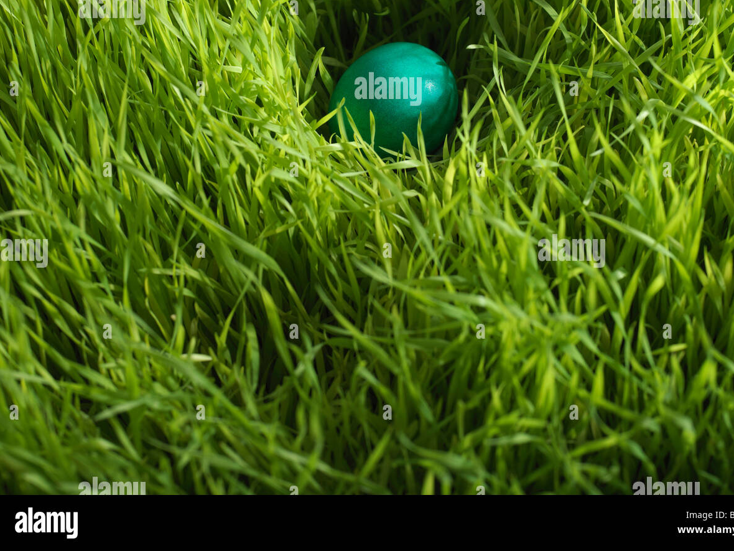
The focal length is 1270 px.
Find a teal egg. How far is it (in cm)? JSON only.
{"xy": [398, 96], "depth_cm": 50.2}
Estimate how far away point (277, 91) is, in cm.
49.7
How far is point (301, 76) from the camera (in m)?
0.538
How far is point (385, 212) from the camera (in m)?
0.468
